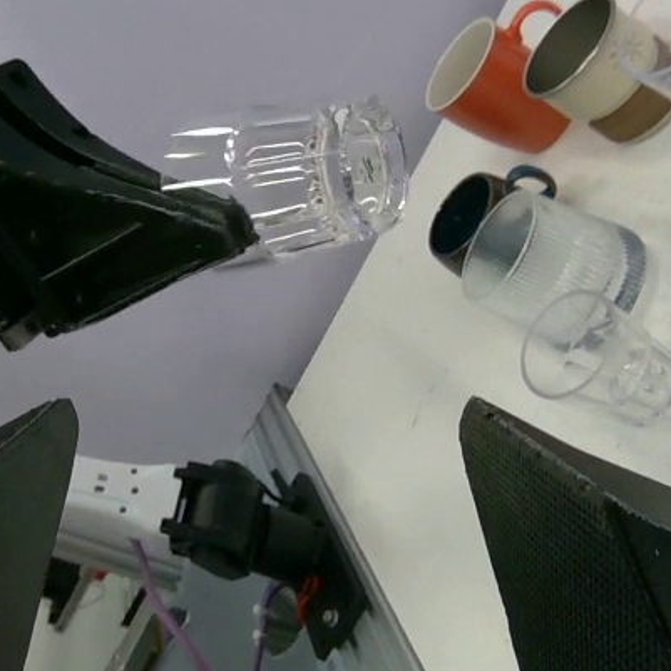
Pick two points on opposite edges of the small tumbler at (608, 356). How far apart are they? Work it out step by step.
True size ~ 5.7 cm
Endpoints: (594, 405), (622, 310)
Size in pixels = sqrt((622 - 594)**2 + (405 - 310)**2) = 99 px
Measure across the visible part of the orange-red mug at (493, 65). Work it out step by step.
True size ~ 9.7 cm
Endpoints: (490, 20), (500, 142)
Size in pixels = sqrt((500 - 490)**2 + (142 - 20)**2) = 122 px
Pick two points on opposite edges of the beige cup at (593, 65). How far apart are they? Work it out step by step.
True size ~ 10.8 cm
Endpoints: (550, 26), (660, 127)
Size in pixels = sqrt((660 - 550)**2 + (127 - 26)**2) = 149 px
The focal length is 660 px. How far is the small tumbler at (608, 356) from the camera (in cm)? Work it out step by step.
Distance = focal length * true size / size in pixels = 660 * 5.7 / 99 = 38.0 cm
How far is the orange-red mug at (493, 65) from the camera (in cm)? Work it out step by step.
Distance = focal length * true size / size in pixels = 660 * 9.7 / 122 = 52.5 cm
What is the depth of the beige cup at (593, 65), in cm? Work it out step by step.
Distance = focal length * true size / size in pixels = 660 * 10.8 / 149 = 47.8 cm
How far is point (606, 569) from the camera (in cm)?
8.4
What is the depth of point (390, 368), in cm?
64.6
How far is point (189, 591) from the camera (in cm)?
87.2
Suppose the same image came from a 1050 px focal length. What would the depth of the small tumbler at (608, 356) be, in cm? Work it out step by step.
Distance = focal length * true size / size in pixels = 1050 * 5.7 / 99 = 60.5 cm
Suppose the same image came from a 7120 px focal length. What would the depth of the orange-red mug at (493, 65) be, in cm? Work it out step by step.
Distance = focal length * true size / size in pixels = 7120 * 9.7 / 122 = 566.1 cm
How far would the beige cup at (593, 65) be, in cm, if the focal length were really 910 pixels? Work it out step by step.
Distance = focal length * true size / size in pixels = 910 * 10.8 / 149 = 66.0 cm
